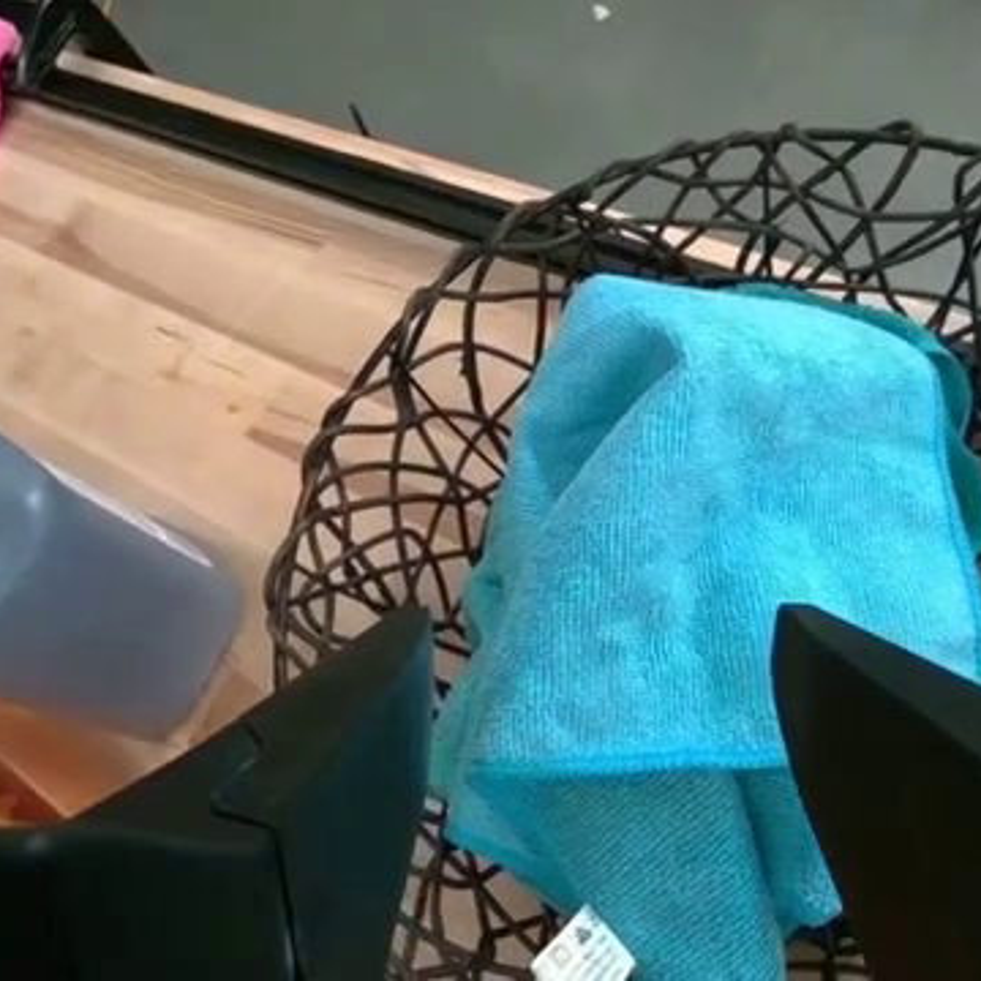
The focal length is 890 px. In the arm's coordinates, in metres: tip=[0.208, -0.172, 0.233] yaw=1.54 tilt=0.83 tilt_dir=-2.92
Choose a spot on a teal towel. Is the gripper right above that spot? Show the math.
Teal towel: pixel (737, 519)
Going straight down, the gripper lands at: (713, 787)
Error right in the image: about 0.013 m
Error up in the image: about 0.070 m
Image right, in the arm's axes = (cos(yaw), sin(yaw)) = (cos(1.54), sin(1.54)) = (0.031, 1.000)
Image up, in the arm's axes = (-sin(yaw), cos(yaw)) = (-1.000, 0.031)
Move = error right * image right + error up * image up = 0.013 * (0.031, 1.000) + 0.070 * (-1.000, 0.031) = (-0.070, 0.015) m
Goal = tip + move = (0.208, -0.172) + (-0.070, 0.015) = (0.138, -0.157) m
Length of the move = sqrt((-0.070)^2 + 0.015^2) = 0.072 m
Lined up (within 0.02 m)? 0.072 >= 0.02, so no
